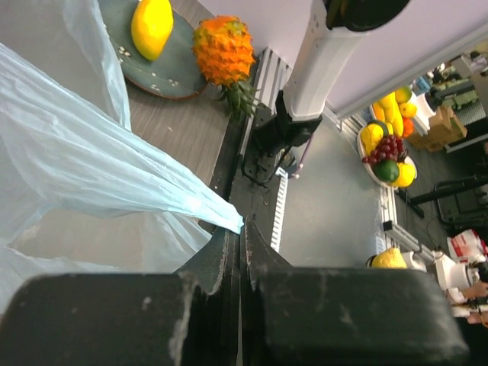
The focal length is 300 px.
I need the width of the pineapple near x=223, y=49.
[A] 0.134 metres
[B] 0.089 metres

B

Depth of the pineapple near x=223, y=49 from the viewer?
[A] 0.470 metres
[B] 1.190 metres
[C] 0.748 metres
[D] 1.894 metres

A

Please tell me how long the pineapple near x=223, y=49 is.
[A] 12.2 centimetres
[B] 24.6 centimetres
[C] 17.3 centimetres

C

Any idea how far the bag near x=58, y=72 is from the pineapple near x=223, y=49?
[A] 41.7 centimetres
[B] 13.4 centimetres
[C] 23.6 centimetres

C

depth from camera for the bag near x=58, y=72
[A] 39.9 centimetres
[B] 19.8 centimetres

A

